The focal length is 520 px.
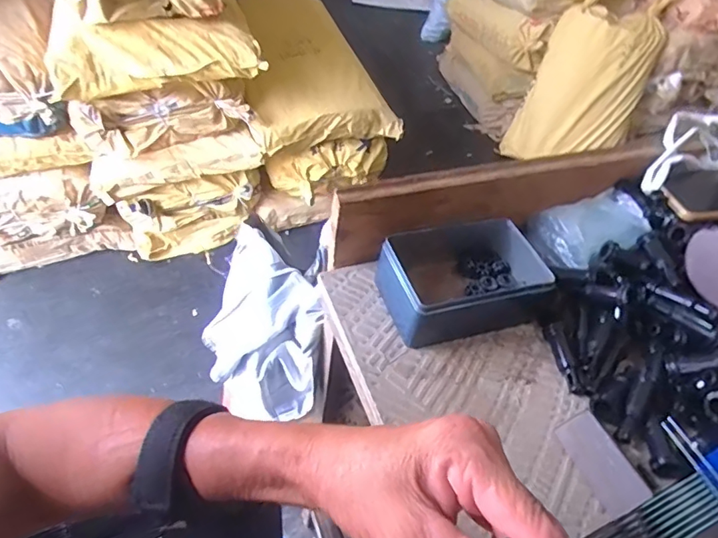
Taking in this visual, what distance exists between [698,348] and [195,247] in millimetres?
1352

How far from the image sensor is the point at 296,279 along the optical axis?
2.337 feet

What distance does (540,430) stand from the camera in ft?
1.514

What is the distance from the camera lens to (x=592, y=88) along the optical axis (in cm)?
192.4

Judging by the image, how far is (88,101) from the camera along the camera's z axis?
110.8cm

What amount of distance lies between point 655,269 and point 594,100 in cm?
162.9

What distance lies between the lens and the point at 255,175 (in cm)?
150.1

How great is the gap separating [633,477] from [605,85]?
183.5 centimetres

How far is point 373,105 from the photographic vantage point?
4.808 ft

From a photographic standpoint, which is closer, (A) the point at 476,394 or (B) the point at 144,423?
(B) the point at 144,423

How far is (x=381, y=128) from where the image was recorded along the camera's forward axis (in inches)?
59.48

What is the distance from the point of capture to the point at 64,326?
53.33 inches

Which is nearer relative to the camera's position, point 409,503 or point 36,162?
point 409,503

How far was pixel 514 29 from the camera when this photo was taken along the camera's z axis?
6.633 ft

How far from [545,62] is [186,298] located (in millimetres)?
1578

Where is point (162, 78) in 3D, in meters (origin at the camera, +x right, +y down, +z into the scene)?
(-0.437, -0.425, 1.116)

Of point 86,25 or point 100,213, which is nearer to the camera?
point 86,25

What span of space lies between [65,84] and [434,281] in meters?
0.946

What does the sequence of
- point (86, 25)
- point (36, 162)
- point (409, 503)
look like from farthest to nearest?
1. point (36, 162)
2. point (86, 25)
3. point (409, 503)

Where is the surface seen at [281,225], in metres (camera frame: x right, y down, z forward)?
(-0.251, -0.142, 1.641)

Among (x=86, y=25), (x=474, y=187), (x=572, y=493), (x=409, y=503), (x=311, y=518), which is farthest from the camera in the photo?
(x=311, y=518)

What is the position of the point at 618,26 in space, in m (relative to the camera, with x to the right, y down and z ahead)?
(0.905, -0.851, 1.825)

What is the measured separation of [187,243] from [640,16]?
1.836 metres
